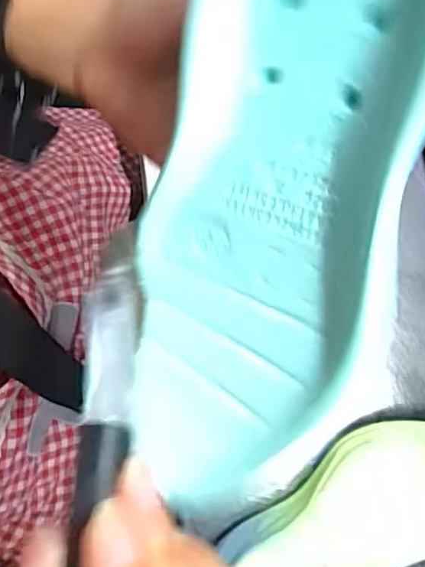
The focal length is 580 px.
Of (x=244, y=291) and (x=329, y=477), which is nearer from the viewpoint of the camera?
(x=244, y=291)

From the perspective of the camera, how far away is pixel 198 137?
7.43 inches

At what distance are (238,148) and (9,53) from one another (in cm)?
14.0

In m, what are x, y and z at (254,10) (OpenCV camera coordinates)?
(0.013, -0.082, 0.166)

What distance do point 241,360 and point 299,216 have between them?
55 mm

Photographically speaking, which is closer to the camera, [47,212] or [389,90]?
[389,90]

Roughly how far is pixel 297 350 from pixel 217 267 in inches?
1.46

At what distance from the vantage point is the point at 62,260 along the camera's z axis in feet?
1.382

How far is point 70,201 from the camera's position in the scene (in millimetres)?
431

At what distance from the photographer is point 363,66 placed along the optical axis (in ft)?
0.528

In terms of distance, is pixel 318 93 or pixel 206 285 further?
pixel 206 285

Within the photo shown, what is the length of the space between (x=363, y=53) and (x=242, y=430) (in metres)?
0.127

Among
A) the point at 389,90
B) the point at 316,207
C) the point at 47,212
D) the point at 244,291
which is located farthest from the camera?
the point at 47,212

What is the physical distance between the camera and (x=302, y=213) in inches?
7.21

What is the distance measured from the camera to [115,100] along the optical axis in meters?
0.240

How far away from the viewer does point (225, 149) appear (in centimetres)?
18.6

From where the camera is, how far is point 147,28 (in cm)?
21.6

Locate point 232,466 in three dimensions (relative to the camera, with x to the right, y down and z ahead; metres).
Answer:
(0.006, 0.059, 0.210)

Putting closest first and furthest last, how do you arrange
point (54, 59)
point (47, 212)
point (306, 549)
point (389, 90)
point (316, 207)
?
point (389, 90)
point (316, 207)
point (54, 59)
point (47, 212)
point (306, 549)

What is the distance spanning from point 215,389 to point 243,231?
0.187ft

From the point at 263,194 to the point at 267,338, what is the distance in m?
0.049

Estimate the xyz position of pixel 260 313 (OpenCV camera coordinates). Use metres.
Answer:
(0.015, 0.009, 0.202)

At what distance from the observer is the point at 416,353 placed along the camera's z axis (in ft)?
1.636
